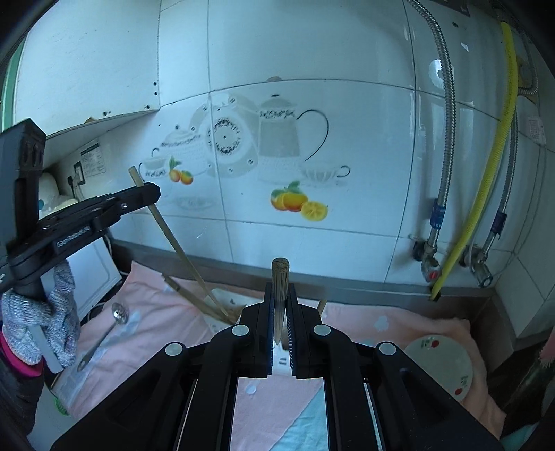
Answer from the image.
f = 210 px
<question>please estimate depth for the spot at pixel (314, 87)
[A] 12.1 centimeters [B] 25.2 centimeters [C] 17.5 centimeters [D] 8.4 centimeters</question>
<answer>B</answer>
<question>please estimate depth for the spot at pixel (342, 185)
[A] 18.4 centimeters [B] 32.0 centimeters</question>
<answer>B</answer>
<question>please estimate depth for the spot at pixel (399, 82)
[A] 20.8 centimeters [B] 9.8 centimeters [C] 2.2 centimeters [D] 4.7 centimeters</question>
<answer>A</answer>
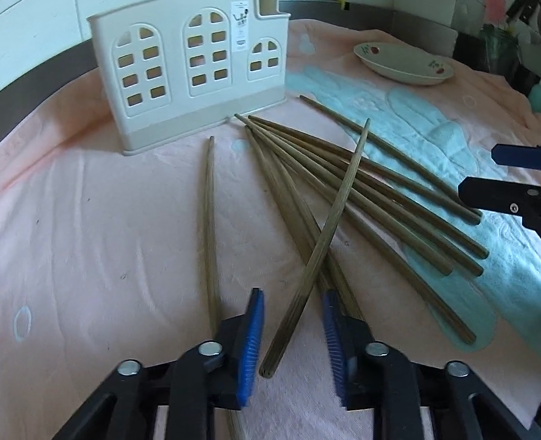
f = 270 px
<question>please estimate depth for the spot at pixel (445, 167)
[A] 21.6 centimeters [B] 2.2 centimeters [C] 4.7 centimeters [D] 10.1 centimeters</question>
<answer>A</answer>
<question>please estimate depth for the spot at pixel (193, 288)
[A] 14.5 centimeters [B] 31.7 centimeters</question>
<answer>A</answer>
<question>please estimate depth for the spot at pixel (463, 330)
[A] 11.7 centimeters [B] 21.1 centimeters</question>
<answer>A</answer>
